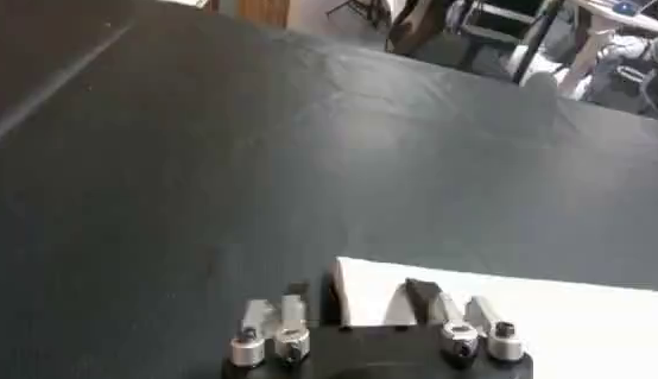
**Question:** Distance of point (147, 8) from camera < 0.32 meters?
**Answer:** No.

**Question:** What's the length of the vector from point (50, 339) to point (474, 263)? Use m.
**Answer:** 0.256

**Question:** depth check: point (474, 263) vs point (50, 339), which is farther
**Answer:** point (474, 263)

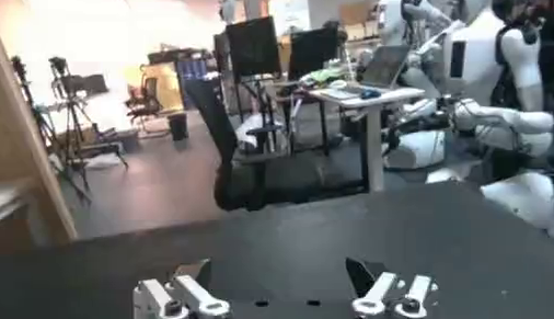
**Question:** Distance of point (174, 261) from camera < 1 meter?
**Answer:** Yes.

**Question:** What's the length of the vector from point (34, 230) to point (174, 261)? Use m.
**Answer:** 0.955

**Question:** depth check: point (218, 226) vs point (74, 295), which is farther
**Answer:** point (218, 226)

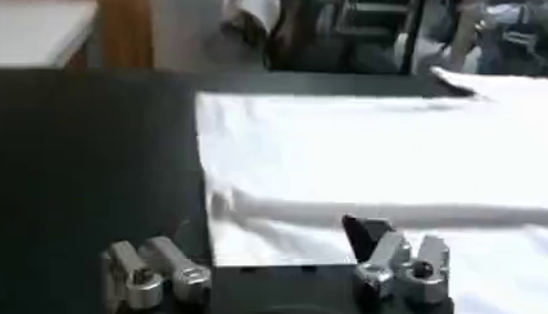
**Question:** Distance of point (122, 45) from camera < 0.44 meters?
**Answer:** No.

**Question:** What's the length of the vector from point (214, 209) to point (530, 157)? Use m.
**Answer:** 0.320

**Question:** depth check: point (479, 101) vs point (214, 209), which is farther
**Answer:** point (479, 101)

